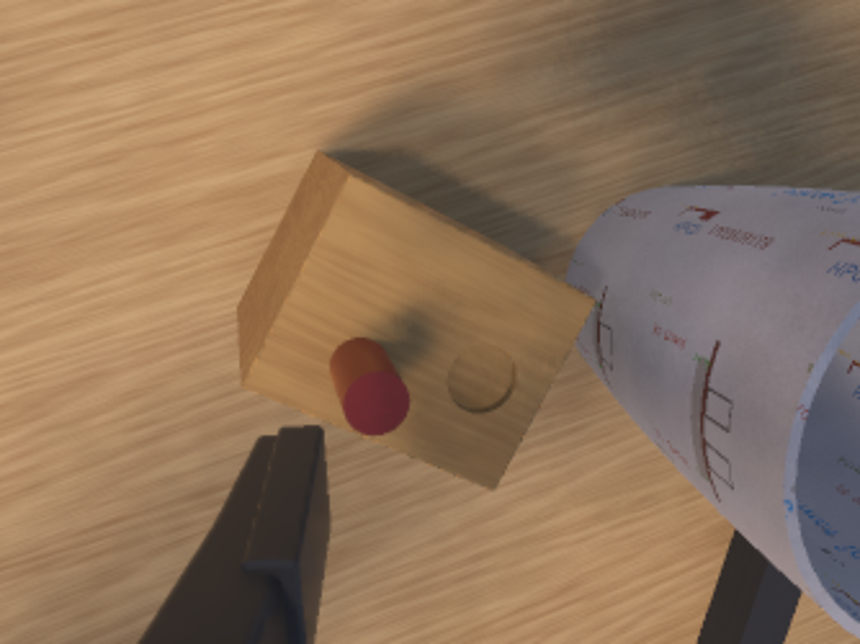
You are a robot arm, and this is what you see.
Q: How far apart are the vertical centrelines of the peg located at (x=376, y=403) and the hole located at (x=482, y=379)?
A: approximately 0.03 m
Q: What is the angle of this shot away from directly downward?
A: approximately 21 degrees
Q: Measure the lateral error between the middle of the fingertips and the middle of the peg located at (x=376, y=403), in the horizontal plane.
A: approximately 0.02 m
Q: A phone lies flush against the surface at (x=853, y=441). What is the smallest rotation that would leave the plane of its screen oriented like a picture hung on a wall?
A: approximately 4 degrees
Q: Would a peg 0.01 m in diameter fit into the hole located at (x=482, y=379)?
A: yes
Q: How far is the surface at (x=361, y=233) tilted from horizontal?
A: approximately 0 degrees
